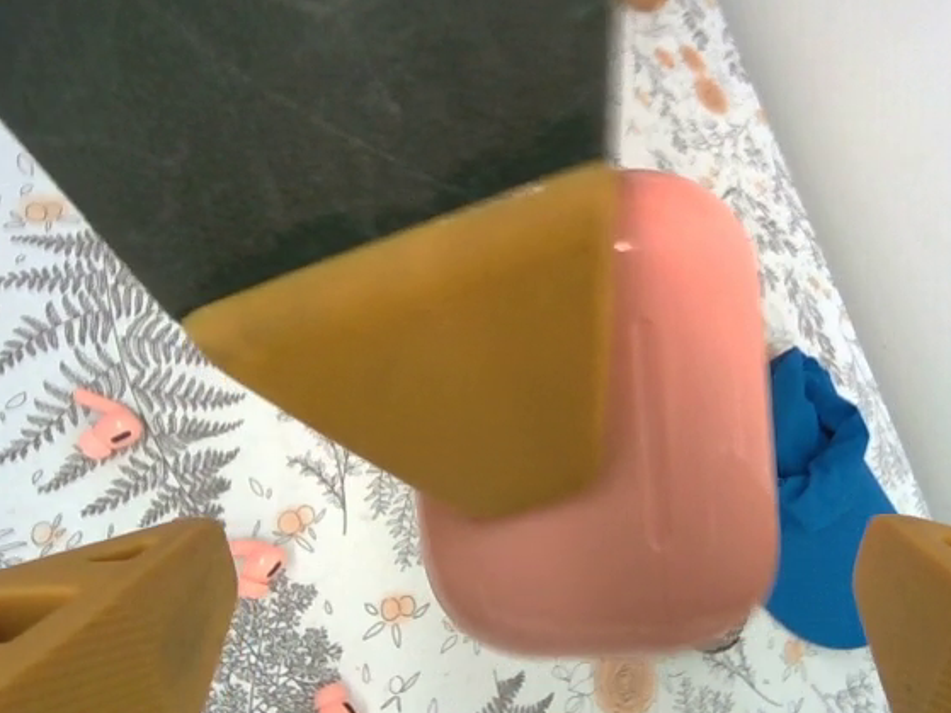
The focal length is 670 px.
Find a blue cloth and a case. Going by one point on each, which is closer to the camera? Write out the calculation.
Blue cloth: at (820, 497), depth ~ 40.9 cm
Case: at (684, 465), depth ~ 7.5 cm
Compare the depths: 7.5 < 40.9
Answer: case
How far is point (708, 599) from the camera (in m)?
0.077
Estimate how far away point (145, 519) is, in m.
0.275
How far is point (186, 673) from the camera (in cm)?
8.4
